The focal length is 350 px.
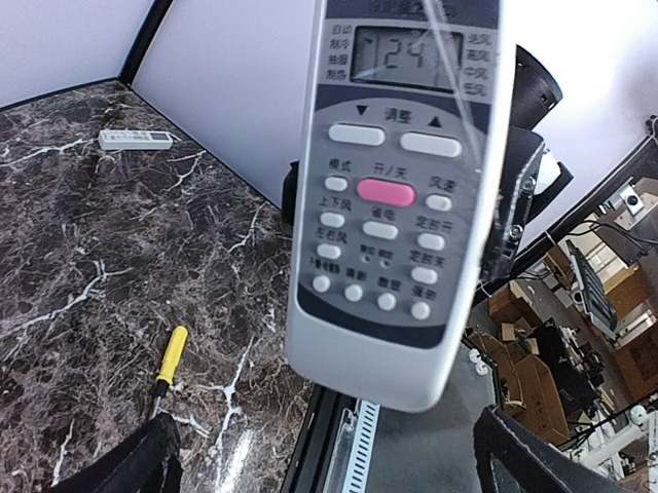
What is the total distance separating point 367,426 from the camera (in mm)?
502

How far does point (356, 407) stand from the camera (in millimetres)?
517

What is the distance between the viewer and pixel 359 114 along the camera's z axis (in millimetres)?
86

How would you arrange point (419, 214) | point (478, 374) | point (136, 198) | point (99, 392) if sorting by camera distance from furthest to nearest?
1. point (478, 374)
2. point (136, 198)
3. point (99, 392)
4. point (419, 214)

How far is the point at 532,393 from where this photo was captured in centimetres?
174.5

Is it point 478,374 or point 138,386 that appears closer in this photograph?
point 138,386

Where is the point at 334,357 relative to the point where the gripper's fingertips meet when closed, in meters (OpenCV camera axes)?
(0.002, -0.019, 0.015)

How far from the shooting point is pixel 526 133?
116 mm

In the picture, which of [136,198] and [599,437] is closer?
[136,198]

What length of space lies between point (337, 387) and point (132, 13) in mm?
835

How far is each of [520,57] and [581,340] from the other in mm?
4559

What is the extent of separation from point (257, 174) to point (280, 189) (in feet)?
0.21

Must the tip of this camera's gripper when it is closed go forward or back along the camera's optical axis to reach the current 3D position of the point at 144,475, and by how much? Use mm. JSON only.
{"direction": "back", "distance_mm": 25}

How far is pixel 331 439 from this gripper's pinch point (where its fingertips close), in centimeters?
41.9

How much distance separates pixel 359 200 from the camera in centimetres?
9.1

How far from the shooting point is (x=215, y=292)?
50.0 centimetres

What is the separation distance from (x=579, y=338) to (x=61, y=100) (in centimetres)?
479.4

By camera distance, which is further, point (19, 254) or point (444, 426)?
point (444, 426)

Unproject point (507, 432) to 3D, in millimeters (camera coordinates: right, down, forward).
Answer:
(48, 47, 72)

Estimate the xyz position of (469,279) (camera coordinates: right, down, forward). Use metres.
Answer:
(0.038, 0.008, 0.084)

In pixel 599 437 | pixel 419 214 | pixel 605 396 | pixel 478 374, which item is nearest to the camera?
pixel 419 214

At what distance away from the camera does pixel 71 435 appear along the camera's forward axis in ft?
0.83

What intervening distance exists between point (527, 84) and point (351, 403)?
493mm

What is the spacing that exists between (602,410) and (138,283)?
4724 mm

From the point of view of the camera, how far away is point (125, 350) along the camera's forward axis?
0.35m

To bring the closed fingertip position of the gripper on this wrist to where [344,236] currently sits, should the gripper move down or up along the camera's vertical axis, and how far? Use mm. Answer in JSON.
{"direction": "up", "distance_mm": 57}

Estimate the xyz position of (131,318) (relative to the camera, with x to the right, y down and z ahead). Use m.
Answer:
(-0.232, 0.087, 0.385)
